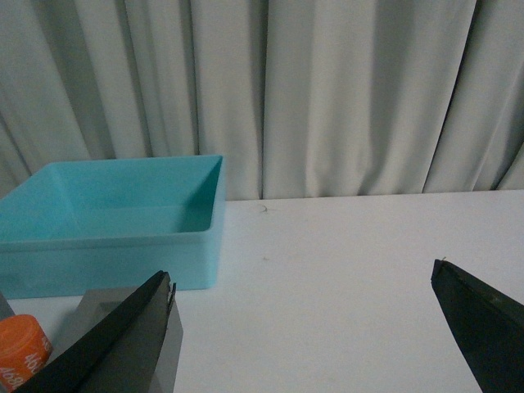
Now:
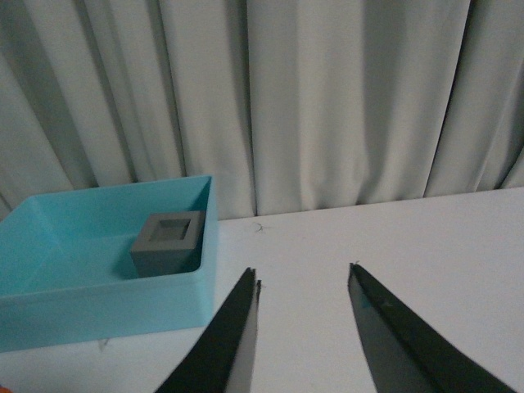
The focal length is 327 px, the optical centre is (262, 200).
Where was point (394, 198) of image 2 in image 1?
[394, 192]
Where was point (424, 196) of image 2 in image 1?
[423, 191]
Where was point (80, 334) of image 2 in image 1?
[92, 287]
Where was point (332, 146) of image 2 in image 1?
[339, 135]
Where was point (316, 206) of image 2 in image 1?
[319, 194]
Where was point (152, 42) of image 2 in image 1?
[178, 25]
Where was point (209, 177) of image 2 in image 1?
[220, 156]
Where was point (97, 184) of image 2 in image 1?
[115, 157]
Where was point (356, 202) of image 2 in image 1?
[358, 193]
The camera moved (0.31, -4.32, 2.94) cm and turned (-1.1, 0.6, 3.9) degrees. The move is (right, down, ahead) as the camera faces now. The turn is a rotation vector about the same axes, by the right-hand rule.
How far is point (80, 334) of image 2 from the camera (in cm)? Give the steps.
In image 1: (92, 287)
Lens distortion: small
With the camera's turn undone = (92, 287) rotated by (1.1, -0.6, -3.9) degrees = (95, 292)
Disparity in y = 292 - 334 = -42 px
Pixels from centre = 292 - 200 = 92 px
Depth = (focal length * move down - pixels from centre * move ahead) / disparity = (327 * (-4.32) - 92 * 2.94) / (-42) = (-1412.64 - 270.48) / (-42) = -1683.12 / (-42) = 40.1 cm
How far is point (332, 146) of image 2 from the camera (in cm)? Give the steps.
In image 1: (339, 135)
Lens distortion: small
With the camera's turn undone = (339, 135) rotated by (1.1, -0.6, -3.9) degrees = (331, 124)
Disparity in y = 124 - 146 = -22 px
Pixels from centre = 124 - 200 = -76 px
Depth = (focal length * move down - pixels from centre * move ahead) / disparity = (327 * (-4.32) - (-76) * 2.94) / (-22) = (-1412.64 - (-223.44)) / (-22) = -1189.2 / (-22) = 54.1 cm
